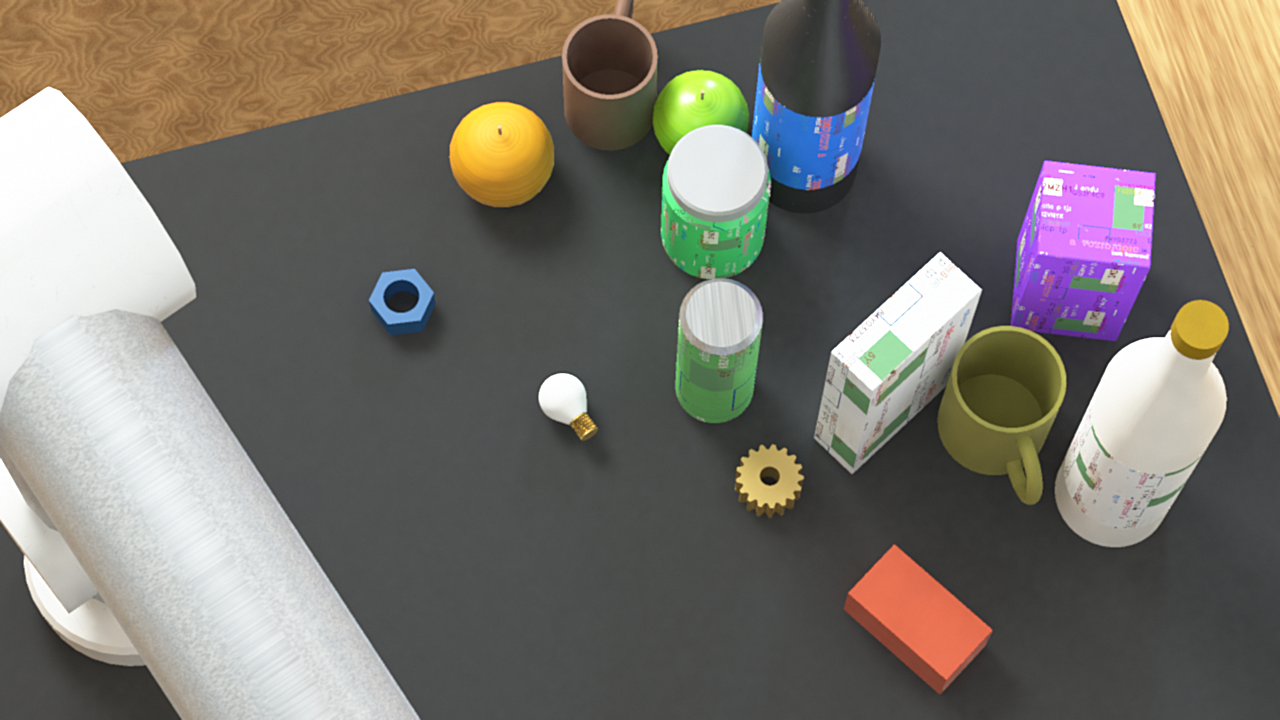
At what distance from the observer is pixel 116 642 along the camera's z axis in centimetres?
172.6

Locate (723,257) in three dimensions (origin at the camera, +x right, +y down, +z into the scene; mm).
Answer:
(57, -70, 1820)

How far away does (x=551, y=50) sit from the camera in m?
2.618

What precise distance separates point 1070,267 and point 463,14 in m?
0.922

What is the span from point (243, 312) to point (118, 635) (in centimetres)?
25.0

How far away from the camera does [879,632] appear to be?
1.752 m

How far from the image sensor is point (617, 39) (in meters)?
1.872

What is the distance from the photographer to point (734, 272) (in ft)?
6.070

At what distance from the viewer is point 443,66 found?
258.7 cm

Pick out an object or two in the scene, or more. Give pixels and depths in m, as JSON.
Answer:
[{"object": "box", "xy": [895, 362], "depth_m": 1.667}, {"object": "can", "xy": [717, 350], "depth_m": 1.698}]

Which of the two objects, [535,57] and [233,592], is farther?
[535,57]

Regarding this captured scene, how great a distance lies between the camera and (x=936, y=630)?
5.677ft

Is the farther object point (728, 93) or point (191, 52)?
point (191, 52)

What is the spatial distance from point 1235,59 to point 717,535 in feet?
4.138

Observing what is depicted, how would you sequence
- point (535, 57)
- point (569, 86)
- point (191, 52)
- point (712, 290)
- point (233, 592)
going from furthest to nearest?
point (535, 57), point (191, 52), point (569, 86), point (712, 290), point (233, 592)

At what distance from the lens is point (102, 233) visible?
1.095 metres

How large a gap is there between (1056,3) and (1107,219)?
0.863ft

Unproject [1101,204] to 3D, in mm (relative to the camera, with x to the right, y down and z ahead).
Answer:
(300, -101, 1742)
